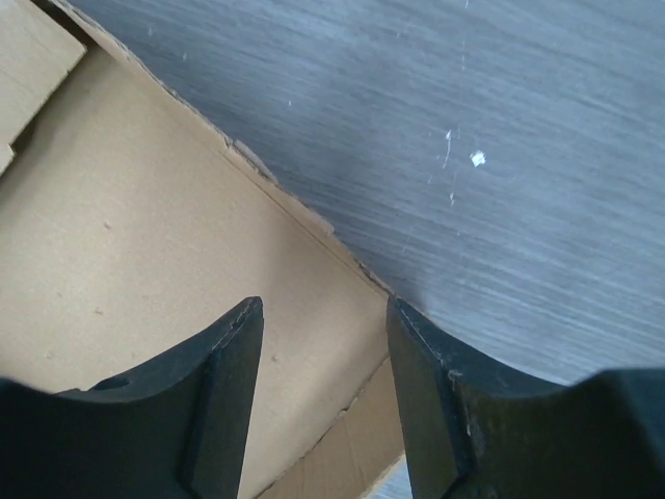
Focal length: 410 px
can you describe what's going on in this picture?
a brown cardboard box with rough edges sits at an angle on a grey surface. two black gripper fingers reach in from the bottom of the view, and another piece of cardboard shows in the top left corner. nothing is clearly being held between the fingers.

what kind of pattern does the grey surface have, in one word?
streaked

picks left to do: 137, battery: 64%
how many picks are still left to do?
137 picks

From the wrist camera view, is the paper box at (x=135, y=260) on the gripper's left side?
Yes.

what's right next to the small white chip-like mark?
a few thin, pale scratches

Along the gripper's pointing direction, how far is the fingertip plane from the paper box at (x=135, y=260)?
5.3 centimetres.

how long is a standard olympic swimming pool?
an olympic swimming pool is 50 meters long.

